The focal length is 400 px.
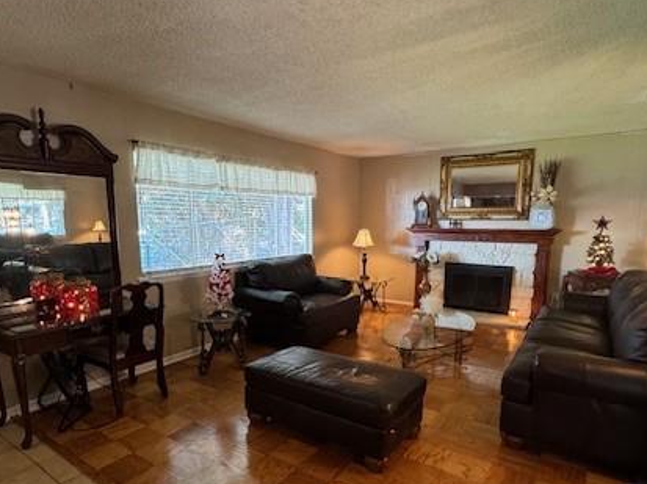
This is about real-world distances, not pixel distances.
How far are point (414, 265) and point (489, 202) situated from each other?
1371 millimetres

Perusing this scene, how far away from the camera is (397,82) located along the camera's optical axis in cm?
301

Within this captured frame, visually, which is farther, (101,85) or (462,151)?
(462,151)

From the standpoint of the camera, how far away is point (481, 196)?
546 cm

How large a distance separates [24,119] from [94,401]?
79.8 inches

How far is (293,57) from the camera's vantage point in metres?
2.56

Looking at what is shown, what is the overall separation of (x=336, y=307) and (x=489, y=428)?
204cm

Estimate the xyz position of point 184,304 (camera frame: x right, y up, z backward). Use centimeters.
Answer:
(-137, -63, -384)

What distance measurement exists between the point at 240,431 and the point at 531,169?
15.1 ft

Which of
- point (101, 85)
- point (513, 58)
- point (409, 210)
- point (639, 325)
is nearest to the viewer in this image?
point (639, 325)

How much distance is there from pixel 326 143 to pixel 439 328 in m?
2.78

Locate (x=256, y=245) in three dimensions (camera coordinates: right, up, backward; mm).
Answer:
(-800, -65, -4723)

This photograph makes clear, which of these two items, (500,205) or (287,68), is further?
(500,205)

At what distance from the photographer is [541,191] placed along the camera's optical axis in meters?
4.99

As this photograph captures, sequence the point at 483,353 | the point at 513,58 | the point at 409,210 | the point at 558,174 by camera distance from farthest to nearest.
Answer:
the point at 409,210, the point at 558,174, the point at 483,353, the point at 513,58

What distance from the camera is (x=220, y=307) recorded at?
3725mm

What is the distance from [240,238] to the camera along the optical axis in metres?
4.51

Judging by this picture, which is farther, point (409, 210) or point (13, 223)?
point (409, 210)

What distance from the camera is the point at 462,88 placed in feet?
10.4

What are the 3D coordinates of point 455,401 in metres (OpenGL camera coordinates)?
(0.97, -1.19, -2.86)

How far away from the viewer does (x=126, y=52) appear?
2.48 metres

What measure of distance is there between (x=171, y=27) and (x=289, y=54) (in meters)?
0.67

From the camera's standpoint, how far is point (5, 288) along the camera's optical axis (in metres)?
2.61
